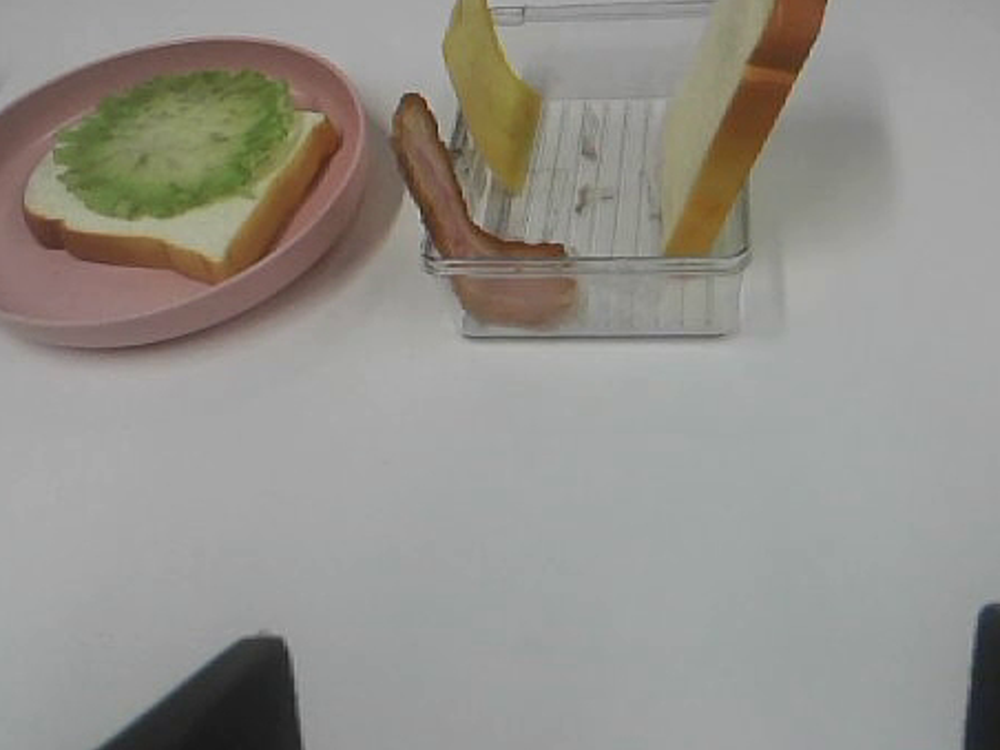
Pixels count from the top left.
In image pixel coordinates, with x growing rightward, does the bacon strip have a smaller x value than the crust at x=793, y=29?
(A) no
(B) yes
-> (B) yes
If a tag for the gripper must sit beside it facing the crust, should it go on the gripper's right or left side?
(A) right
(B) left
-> (A) right
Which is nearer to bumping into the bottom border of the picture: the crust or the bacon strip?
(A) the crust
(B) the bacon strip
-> (B) the bacon strip
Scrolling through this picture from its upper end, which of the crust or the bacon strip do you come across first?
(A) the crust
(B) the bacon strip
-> (A) the crust
